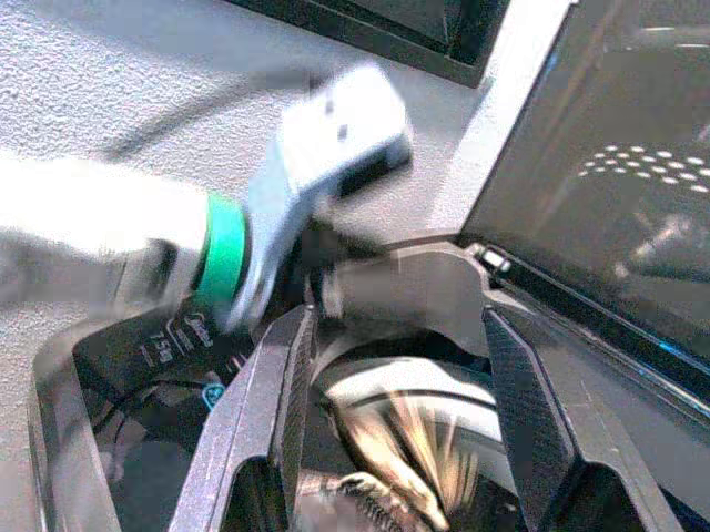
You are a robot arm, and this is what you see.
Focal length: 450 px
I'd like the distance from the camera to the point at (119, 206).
The point at (119, 206) sits about 17.6 centimetres away.
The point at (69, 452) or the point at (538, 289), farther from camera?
The point at (538, 289) is farther.
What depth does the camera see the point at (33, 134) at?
Somewhere near 35.7 centimetres.
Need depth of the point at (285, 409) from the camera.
Depth: 7.6 centimetres.
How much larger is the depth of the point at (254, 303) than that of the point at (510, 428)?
12.1 centimetres.
